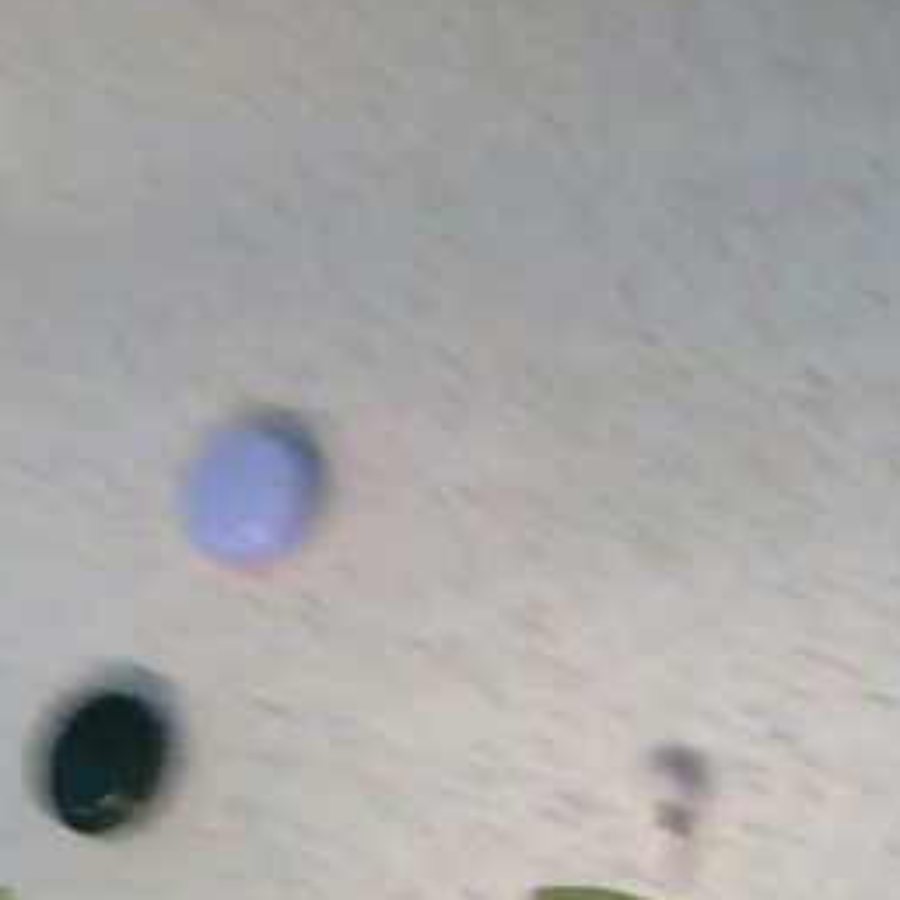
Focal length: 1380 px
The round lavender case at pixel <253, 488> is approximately 0.048 m in width.
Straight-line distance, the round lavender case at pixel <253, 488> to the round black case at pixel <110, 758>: 0.101 m.
